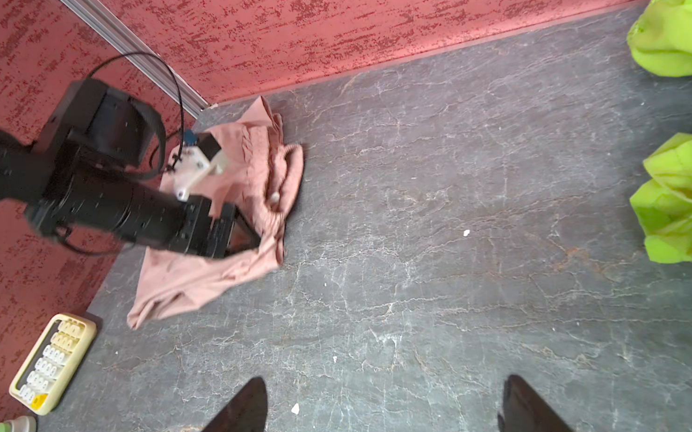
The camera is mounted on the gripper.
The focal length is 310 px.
Estimate depth: point [544, 259]. Measure in centimetres. Answer in a sentence.
=> I'd say 26.6 cm.
Measure the straight-line distance from point [598, 329] to point [544, 259]. Measure in centimetres. Tell me briefly.
=> Approximately 6.4 cm.
Compute the depth of point [556, 232] in camera coordinates. Measure in centimetres. Answer in a sentence.
=> It's 27.1 cm away.
Looking at this photo, what's the depth of point [463, 101] (centimetres)? Tell me briefly.
=> Estimated at 40.0 cm.
I want to know how far point [429, 362] is from point [380, 130]. Measure in centimetres. Tell me briefly.
=> roughly 29.7 cm
Depth estimate for point [598, 329], please. Measure in centimetres. Answer in a sentence.
=> I'd estimate 22.4 cm.
For this image, determine the depth of point [429, 362]. Measure in centimetres. Tell me briefly.
=> Maybe 27.9 cm.
Determine the distance from point [556, 232] to point [463, 101]. Measure in centimetres. Answer in a sentence.
=> They're about 20.6 cm apart.
